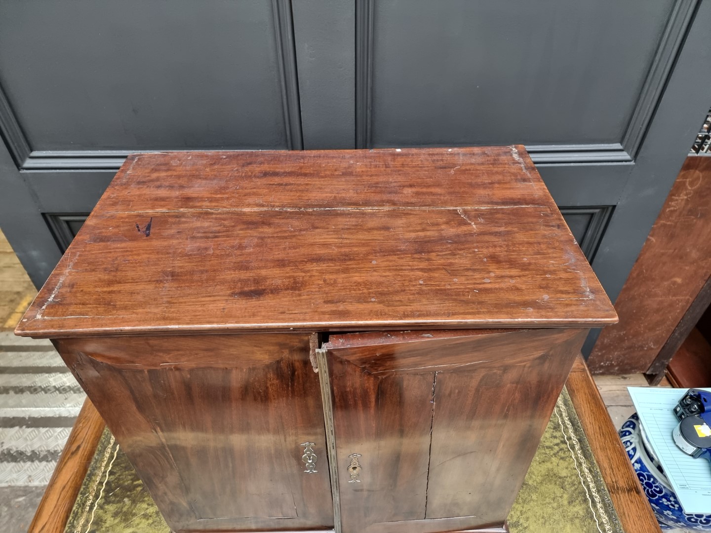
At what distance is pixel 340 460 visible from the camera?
76 centimetres

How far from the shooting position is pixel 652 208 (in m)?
1.16

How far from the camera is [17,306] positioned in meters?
1.80

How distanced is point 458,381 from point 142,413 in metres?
0.47

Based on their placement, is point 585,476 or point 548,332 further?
point 585,476

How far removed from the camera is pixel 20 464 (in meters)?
1.37

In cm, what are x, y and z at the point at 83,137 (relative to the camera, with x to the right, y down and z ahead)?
(-60, -28, 104)

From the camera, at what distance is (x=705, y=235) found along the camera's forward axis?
1.26 meters

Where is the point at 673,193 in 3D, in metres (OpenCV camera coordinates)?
(0.79, -0.18, 1.18)

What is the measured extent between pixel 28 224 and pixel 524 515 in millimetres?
1332

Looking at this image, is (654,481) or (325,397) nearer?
(325,397)

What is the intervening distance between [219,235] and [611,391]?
1.51 metres

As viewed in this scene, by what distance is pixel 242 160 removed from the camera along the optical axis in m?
0.87

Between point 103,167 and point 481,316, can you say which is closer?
point 481,316

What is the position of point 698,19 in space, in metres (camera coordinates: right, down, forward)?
(0.65, -0.47, 0.90)

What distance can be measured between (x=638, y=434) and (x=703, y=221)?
580 millimetres

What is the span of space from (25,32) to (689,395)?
166cm

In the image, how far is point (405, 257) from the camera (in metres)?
0.68

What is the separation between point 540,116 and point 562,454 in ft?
2.57

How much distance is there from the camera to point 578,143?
1.07 meters

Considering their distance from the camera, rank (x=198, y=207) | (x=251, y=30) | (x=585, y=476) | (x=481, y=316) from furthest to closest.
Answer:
1. (x=585, y=476)
2. (x=251, y=30)
3. (x=198, y=207)
4. (x=481, y=316)

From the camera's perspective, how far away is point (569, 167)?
108 cm

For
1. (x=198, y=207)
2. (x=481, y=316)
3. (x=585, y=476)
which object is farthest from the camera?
(x=585, y=476)
